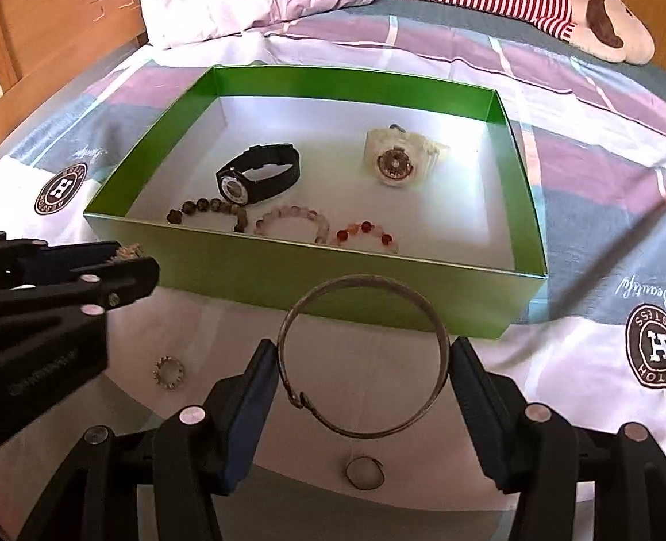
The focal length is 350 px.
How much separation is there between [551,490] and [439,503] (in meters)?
0.141

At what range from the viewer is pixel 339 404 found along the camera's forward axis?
0.638ft

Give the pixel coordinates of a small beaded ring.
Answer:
(168, 372)

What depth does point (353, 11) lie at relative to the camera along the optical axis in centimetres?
64.5

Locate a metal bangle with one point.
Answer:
(363,356)

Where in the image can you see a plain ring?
[365,472]

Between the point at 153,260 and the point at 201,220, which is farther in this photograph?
the point at 201,220

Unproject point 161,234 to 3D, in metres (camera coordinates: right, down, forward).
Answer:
(-0.099, -0.019, 0.185)

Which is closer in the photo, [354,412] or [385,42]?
[354,412]

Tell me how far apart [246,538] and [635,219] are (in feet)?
1.422

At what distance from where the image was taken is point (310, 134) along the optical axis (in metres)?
0.339

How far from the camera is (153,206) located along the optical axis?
0.875 ft

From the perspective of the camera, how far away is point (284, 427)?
18.7cm

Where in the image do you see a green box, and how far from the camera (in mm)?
(314, 271), 183 mm

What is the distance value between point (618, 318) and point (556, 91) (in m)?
0.415

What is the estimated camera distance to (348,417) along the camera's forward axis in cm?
19.0

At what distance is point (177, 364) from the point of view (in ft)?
0.685

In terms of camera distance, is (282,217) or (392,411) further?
(282,217)

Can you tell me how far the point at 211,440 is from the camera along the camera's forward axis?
7.3cm

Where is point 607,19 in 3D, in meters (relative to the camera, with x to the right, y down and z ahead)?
(0.702, -0.661, 0.534)

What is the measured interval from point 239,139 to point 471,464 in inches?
13.58
